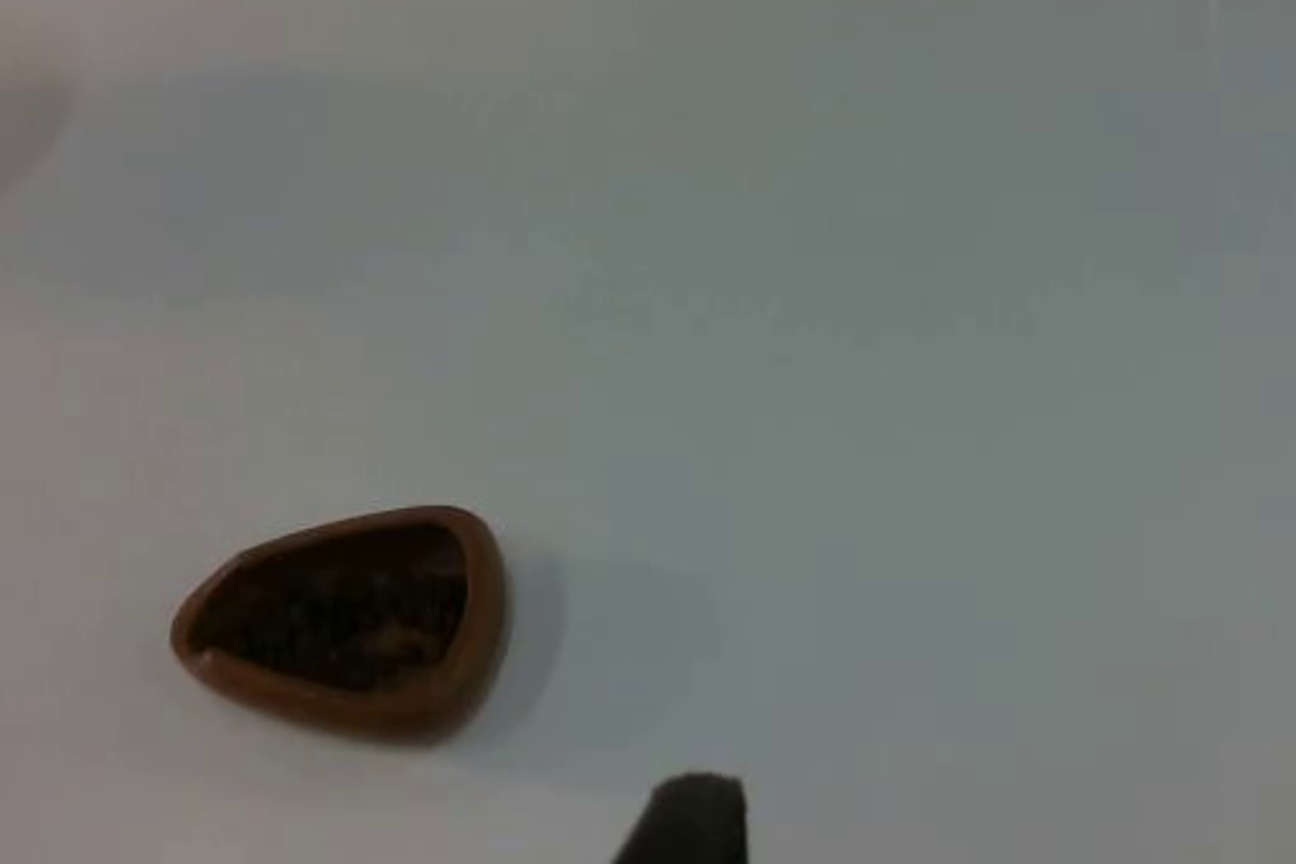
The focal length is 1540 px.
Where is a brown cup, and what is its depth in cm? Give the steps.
Position in the image: (433, 542)
Edge pixels: (174, 622), (501, 622)
Size in pixels = 501 - 174 = 327 px
True size: about 9.7 cm
Distance = focal length * true size / size in pixels = 1540 * 9.7 / 327 = 45.7 cm
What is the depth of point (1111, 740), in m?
0.433
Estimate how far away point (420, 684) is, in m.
0.433
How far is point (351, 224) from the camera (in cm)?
59.0
